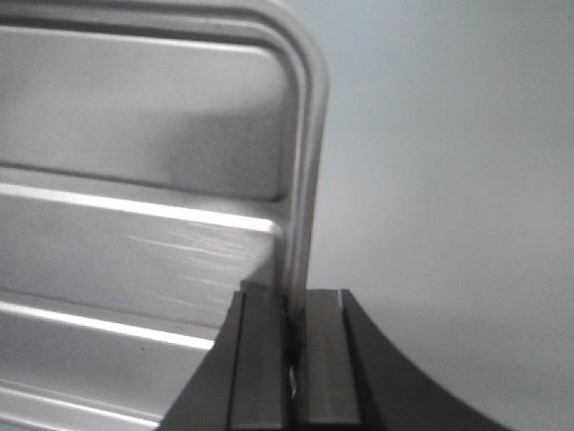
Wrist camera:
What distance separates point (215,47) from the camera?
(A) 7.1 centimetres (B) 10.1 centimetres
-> B
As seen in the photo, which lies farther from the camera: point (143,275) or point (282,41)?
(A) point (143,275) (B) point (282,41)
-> A
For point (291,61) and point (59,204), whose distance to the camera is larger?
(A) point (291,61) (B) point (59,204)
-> B
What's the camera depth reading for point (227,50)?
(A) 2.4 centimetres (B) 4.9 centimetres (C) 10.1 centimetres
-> C
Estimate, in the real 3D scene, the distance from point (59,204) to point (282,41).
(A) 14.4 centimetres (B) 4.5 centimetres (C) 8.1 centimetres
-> C
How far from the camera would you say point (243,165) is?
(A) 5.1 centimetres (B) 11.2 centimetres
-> B
